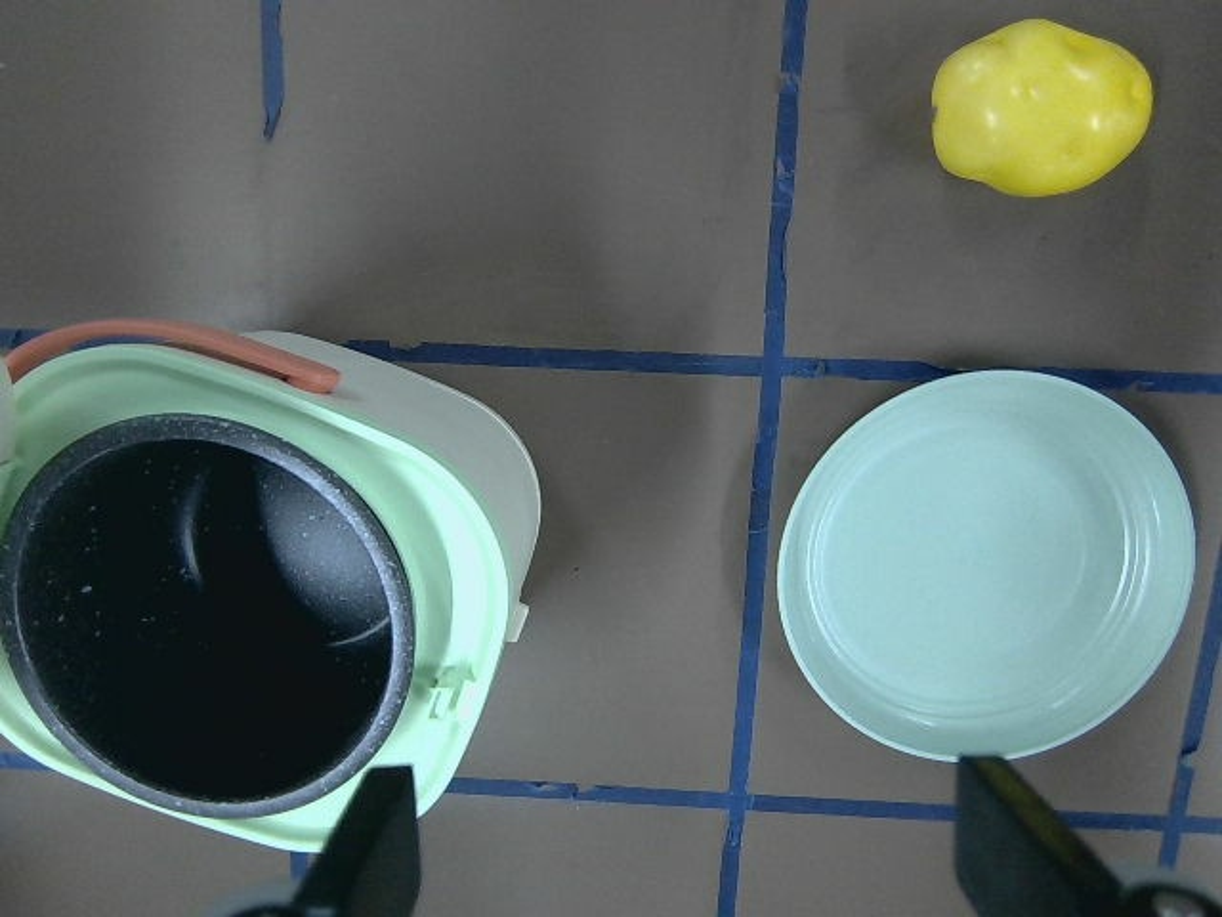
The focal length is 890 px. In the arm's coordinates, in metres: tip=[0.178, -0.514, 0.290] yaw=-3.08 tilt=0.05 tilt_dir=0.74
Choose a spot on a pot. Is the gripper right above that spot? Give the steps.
Pot: at (201, 631)
Where the gripper would land: (664, 488)
Gap right in the picture ≈ -0.196 m
Gap up in the picture ≈ -0.042 m
Picture right, in the arm's axes = (cos(yaw), sin(yaw)) = (cos(-3.08), sin(-3.08)) = (-0.998, -0.062)
Picture up, in the arm's axes = (-sin(yaw), cos(yaw)) = (0.062, -0.998)
Move = gap right × picture right + gap up × picture up = -0.196 × (-0.998, -0.062) + (-0.042) × (0.062, -0.998) = (0.193, 0.054) m
New position = tip + move = (0.178, -0.514) + (0.193, 0.054) = (0.371, -0.460) m
Distance to move = √(0.193² + 0.054²) = 0.200 m
Lined up (within 0.02 m)? 0.200 ≥ 0.02, so no
